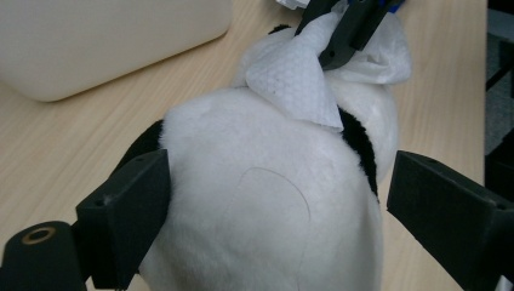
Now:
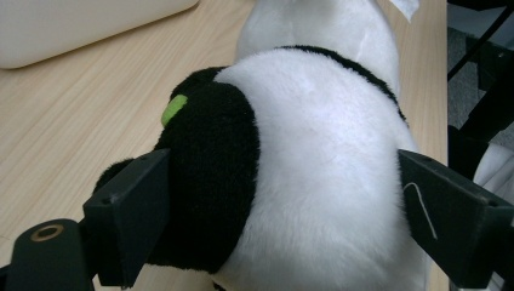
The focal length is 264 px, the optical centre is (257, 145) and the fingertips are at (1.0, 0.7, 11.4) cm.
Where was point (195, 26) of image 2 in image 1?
[224, 55]
